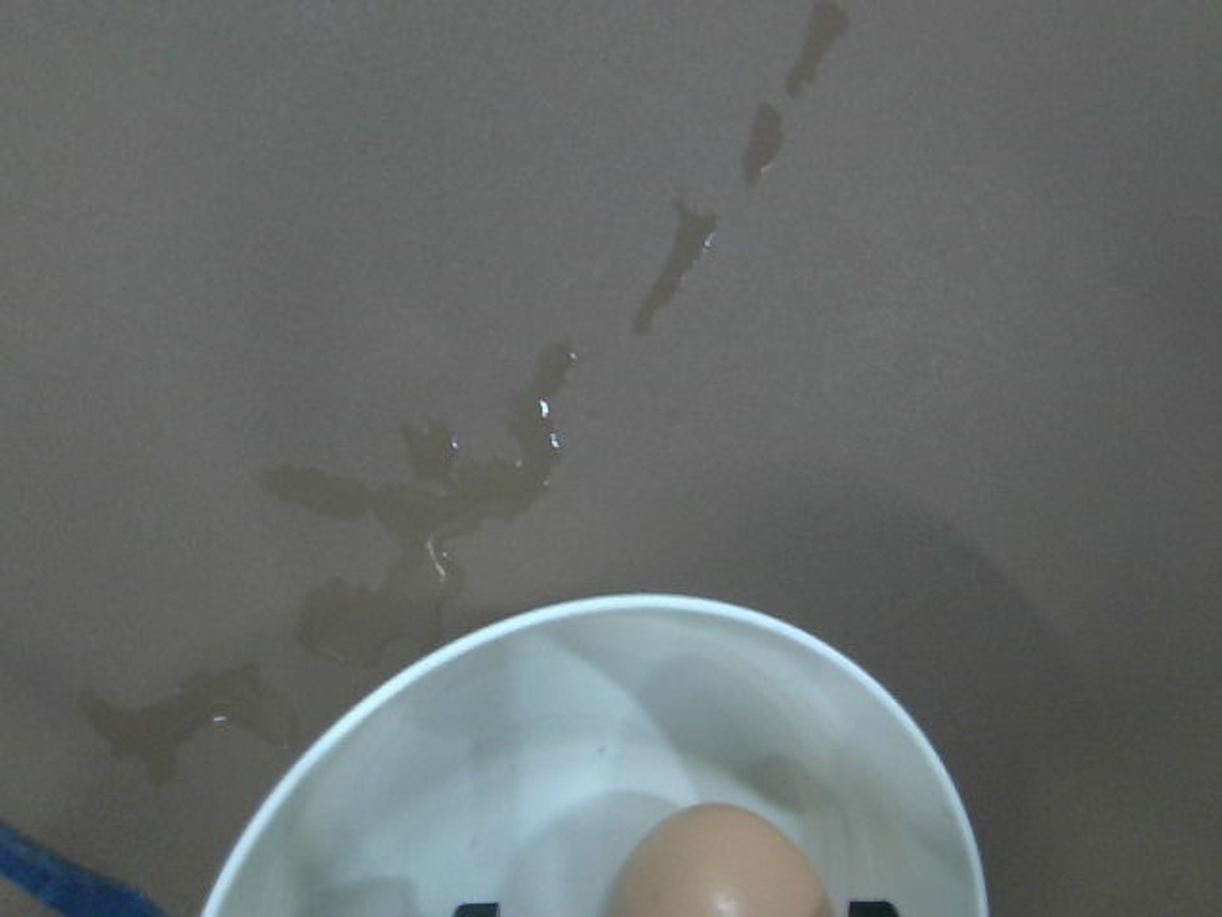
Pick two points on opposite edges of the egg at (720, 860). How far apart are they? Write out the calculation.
Real span ≈ 3.2 cm
Endpoints: (627, 860), (806, 860)
Span in pixels = 806 - 627 = 179 px
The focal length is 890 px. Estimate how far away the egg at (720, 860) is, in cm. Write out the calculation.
Distance from the camera = focal length * real span / span in pixels = 890 * 3.2 / 179 = 15.9 cm
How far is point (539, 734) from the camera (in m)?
0.167
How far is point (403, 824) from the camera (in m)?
0.160
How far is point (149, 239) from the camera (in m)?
0.150
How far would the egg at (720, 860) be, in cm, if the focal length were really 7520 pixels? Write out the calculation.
Distance from the camera = focal length * real span / span in pixels = 7520 * 3.2 / 179 = 134.4 cm
